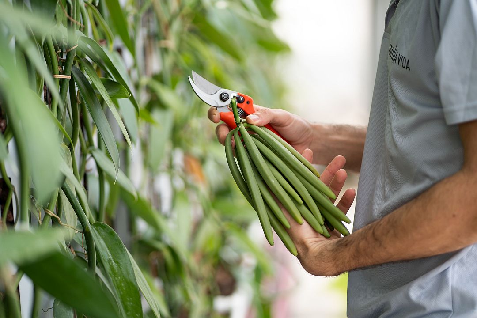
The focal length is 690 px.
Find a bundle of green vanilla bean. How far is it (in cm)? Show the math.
Position in the image: (279, 182)
Edges: (232, 98), (328, 237)
Apparent size = √((328 - 232)² + (237 - 98)²) = 169 px
True size ≈ 23.6 cm
Depth = focal length · true size / apparent size = 690 · 23.6 / 169 = 96.4 cm
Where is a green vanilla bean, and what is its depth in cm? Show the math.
Position in the image: (249, 198)
Edges: (225, 139), (294, 255)
Apparent size = √((294 - 225)² + (255 - 139)²) = 135 px
True size ≈ 19.1 cm
Depth = focal length · true size / apparent size = 690 · 19.1 / 135 = 97.6 cm
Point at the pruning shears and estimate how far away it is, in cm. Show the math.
Position in the image: (223, 100)
Edges: (189, 79), (280, 136)
Apparent size = √((280 - 189)² + (136 - 79)²) = 107 px
True size ≈ 16.1 cm
Depth = focal length · true size / apparent size = 690 · 16.1 / 107 = 103.8 cm
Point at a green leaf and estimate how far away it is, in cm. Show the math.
Position in the image: (97, 115)
Edges: (73, 66), (118, 170)
Apparent size = √((118 - 73)² + (170 - 66)²) = 113 px
True size ≈ 14.1 cm
Depth = focal length · true size / apparent size = 690 · 14.1 / 113 = 86.1 cm
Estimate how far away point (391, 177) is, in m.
0.928
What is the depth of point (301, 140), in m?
1.165
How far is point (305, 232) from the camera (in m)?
0.967
